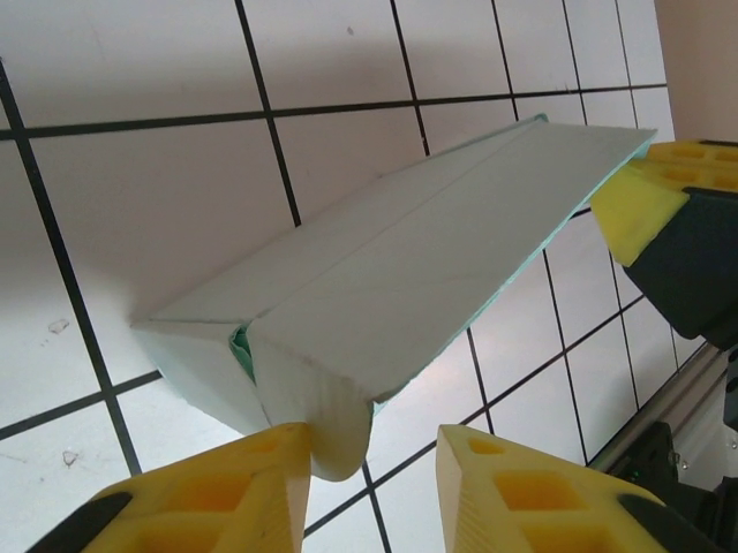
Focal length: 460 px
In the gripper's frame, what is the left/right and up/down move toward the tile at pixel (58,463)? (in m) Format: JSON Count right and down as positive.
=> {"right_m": -0.11, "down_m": 0.06}
